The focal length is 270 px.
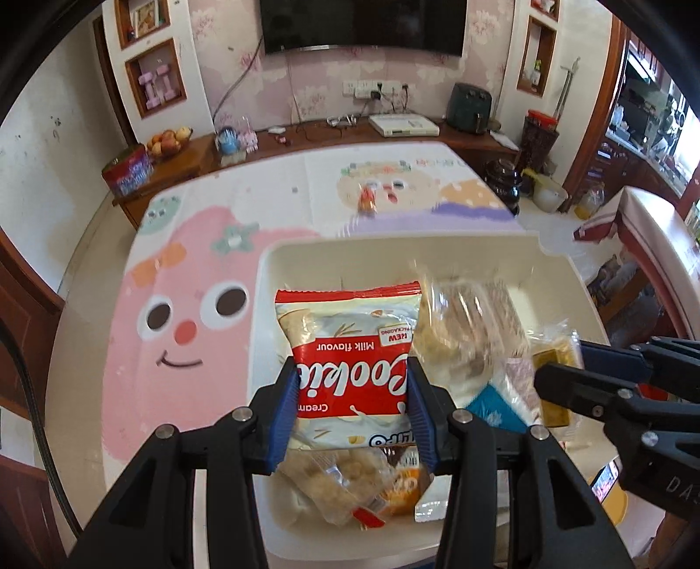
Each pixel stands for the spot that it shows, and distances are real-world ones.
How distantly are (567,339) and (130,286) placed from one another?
50.5 cm

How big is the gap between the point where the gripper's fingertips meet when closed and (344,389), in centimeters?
2.5

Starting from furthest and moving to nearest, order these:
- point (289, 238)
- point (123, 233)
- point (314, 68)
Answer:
point (123, 233) > point (314, 68) > point (289, 238)

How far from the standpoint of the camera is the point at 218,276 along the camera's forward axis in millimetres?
324

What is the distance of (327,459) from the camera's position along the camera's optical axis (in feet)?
0.520

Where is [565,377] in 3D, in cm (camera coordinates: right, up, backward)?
(9.4, -3.5, -8.4)

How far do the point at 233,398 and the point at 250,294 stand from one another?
12.4cm

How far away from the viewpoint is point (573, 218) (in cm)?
143.4

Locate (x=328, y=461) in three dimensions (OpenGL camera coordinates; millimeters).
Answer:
(-13, -112, -158)

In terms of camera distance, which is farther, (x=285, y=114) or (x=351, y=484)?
(x=285, y=114)

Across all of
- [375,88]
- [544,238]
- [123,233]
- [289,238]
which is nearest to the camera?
[289,238]

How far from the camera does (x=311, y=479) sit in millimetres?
154

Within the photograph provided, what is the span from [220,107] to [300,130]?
1.601 ft

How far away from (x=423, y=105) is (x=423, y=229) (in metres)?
1.488

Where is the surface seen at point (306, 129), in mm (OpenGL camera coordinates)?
(-226, 900, -1233)

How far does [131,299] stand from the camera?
308mm

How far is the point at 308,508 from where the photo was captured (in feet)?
0.588

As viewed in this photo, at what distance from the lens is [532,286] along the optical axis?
279 millimetres

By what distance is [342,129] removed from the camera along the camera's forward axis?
1216 mm

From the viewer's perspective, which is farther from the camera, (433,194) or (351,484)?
(433,194)

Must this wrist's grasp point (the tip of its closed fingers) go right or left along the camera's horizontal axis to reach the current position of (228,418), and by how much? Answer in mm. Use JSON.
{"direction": "left", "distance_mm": 37}

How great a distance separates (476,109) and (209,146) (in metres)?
1.425

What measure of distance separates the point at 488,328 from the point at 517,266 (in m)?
0.108

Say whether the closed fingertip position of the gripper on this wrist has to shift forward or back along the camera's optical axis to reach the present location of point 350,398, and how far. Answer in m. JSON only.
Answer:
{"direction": "back", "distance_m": 0.025}

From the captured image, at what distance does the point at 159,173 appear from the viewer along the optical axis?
34.74 inches

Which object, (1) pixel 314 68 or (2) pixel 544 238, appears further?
(2) pixel 544 238

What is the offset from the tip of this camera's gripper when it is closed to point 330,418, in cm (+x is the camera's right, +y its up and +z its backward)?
(-0.7, -1.6, 2.7)
